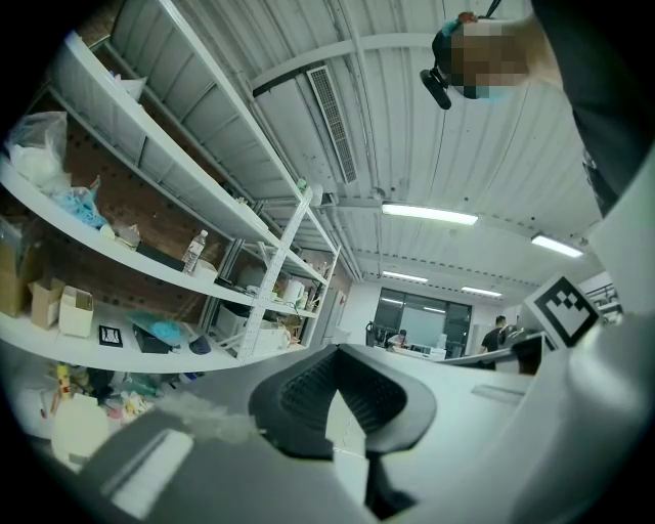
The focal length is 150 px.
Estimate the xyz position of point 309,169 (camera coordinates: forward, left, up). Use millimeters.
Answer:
(1658, 270, 1156)

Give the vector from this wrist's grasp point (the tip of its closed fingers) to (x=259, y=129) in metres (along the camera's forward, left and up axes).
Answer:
(0.539, 0.415, 0.819)

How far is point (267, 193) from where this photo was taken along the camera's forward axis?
1.230 metres

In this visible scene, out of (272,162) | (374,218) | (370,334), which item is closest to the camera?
(272,162)

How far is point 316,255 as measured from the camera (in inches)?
113.72

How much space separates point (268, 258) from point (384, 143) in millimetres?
1691

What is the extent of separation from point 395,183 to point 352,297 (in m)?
4.288

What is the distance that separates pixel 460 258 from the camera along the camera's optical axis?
2838 mm

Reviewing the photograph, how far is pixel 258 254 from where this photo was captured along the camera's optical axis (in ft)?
5.139

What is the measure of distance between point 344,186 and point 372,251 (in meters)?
2.106

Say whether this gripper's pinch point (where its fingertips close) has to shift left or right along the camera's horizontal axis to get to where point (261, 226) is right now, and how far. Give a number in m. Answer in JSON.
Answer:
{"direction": "left", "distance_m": 0.432}

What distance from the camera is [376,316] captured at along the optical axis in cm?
515.8

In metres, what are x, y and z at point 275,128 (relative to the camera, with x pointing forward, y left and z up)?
(1.204, 0.570, 1.395)

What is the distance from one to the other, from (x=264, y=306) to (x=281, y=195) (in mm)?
900

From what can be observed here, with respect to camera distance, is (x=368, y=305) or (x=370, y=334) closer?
(x=370, y=334)

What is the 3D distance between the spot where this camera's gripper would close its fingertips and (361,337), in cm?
541.9

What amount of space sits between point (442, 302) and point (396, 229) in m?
3.950

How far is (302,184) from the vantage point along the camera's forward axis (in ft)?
3.836

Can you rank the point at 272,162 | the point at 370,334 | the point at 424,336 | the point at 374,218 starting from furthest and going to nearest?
the point at 424,336, the point at 374,218, the point at 370,334, the point at 272,162

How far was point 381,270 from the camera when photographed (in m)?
4.802

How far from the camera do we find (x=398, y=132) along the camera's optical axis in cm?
121.8

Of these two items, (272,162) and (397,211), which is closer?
(272,162)

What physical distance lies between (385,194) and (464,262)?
281.4cm

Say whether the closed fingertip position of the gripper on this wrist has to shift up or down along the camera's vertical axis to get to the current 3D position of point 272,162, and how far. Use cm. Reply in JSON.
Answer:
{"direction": "up", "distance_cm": 70.4}

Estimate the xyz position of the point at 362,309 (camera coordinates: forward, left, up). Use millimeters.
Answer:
(5252, -1073, -1537)

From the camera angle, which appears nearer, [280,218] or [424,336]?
[280,218]

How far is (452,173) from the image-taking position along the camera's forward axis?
1.374 meters
